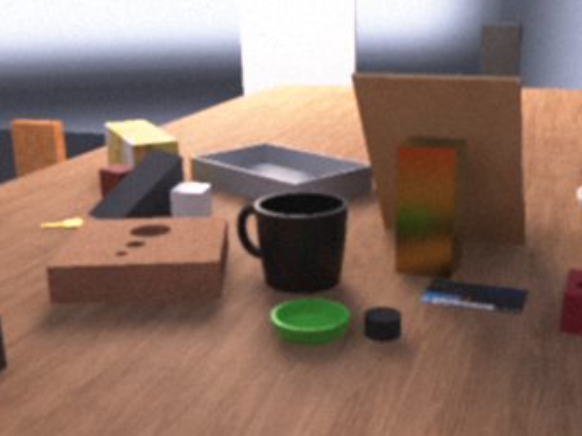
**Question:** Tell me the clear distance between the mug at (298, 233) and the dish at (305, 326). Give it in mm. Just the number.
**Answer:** 43

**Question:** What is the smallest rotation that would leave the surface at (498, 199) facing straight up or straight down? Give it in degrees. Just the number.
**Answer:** 59

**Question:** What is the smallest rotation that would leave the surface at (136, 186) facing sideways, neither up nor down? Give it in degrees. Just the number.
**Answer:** 55

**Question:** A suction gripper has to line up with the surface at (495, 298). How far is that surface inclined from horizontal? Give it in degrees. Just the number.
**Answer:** 0

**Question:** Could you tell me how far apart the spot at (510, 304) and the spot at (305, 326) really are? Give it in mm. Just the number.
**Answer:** 181

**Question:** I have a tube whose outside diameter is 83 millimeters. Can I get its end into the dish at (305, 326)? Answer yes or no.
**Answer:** No

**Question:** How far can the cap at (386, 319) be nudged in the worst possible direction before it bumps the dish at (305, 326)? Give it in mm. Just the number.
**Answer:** 12

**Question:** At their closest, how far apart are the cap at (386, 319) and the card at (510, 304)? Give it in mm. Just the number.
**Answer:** 61

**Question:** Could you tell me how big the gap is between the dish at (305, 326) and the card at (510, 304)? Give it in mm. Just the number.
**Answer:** 82

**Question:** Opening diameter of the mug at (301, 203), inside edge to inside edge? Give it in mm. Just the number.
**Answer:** 78

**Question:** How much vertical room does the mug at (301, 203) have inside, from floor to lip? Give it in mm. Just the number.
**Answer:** 70

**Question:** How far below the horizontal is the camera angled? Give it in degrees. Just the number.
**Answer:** 17

